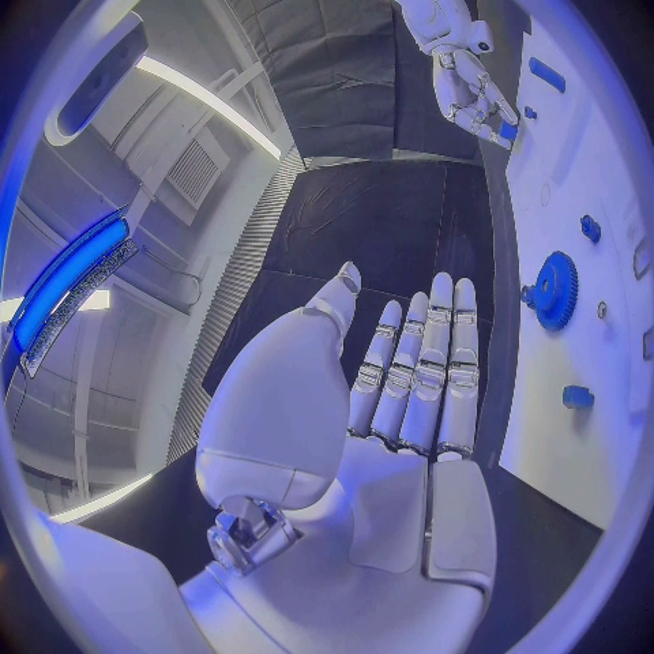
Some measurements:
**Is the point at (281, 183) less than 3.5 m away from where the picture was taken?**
yes

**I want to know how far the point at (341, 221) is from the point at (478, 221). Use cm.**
71.7

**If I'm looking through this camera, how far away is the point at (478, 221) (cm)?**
63.0

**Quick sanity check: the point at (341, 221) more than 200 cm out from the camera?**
no

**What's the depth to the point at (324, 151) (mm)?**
1166

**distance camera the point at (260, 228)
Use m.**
1.382

